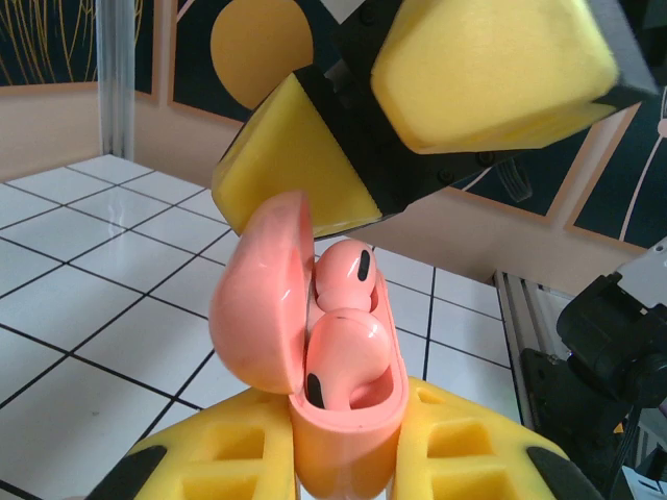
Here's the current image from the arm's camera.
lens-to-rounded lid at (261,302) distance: 61 millimeters
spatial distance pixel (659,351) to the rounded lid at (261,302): 367 millimeters
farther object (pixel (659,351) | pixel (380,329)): Pixel (659,351)
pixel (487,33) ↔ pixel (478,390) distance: 422 millimeters
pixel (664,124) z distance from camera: 538 millimeters
